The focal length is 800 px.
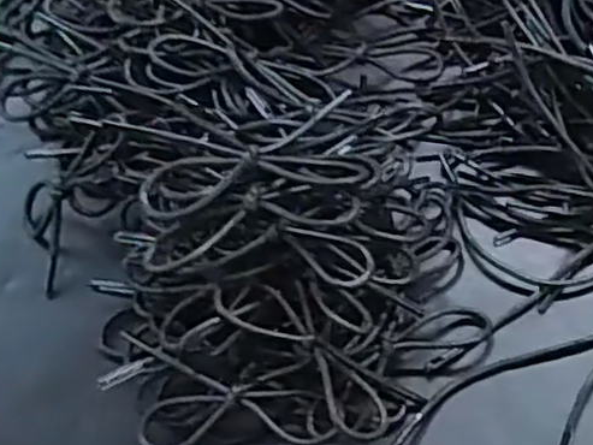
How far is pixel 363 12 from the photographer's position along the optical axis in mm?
372

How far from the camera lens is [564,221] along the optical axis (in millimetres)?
300

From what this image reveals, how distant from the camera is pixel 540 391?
272 mm

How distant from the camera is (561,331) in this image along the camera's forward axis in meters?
0.284

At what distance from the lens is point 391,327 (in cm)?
29.2

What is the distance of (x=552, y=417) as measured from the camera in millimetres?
267

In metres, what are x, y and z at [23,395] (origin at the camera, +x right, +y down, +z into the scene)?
(-0.096, 0.064, 0.334)

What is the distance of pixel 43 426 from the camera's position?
32.6cm

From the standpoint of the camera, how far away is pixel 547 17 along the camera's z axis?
31.0 cm

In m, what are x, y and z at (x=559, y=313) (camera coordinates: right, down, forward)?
(0.100, 0.035, 0.290)

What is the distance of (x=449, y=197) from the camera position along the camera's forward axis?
315mm
